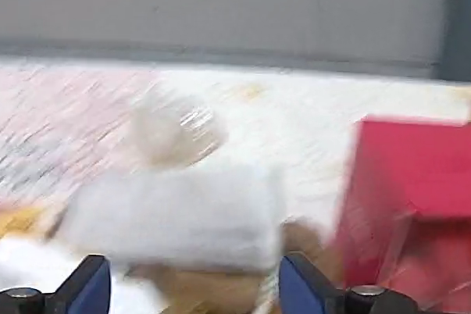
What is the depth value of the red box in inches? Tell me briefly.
Approximately 11.7 in.
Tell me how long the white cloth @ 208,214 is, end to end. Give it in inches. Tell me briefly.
I make the white cloth @ 208,214 about 5.4 in.
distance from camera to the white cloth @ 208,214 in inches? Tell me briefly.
Around 13.8 in.
